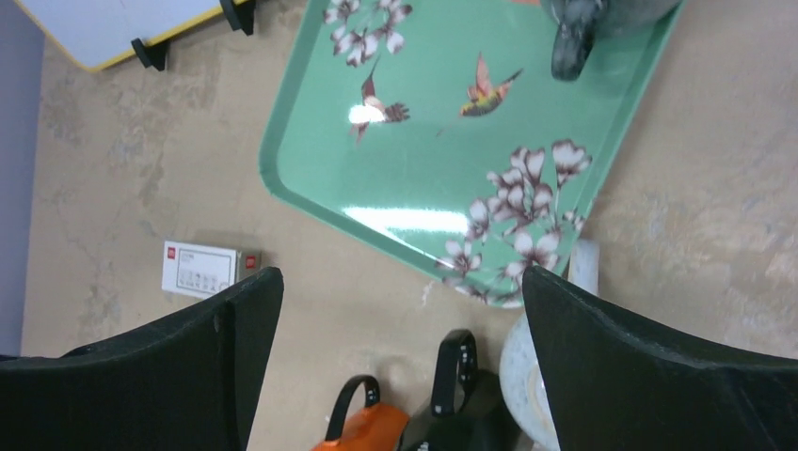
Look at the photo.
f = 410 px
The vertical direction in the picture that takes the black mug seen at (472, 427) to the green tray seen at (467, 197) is up.
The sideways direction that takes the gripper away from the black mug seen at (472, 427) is left.
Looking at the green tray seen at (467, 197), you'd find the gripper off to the left in this shot.
